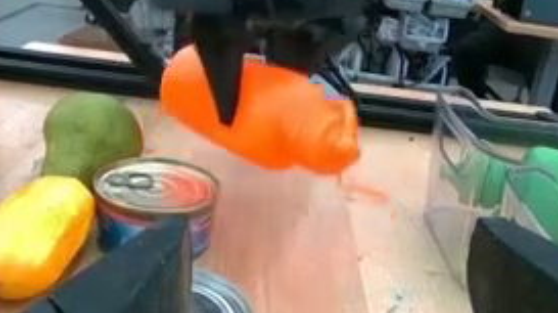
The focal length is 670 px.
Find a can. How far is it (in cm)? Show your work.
Position in the image: (148, 189)
Endpoints: (97, 201), (213, 209)
Span in pixels = sqrt((213 - 97)**2 + (209 - 201)**2) = 116 px
Actual span ~ 7.5 cm
Depth = focal length * actual span / span in pixels = 670 * 7.5 / 116 = 43.3 cm
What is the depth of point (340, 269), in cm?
45.9
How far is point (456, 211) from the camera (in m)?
0.48
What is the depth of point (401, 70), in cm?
249.3
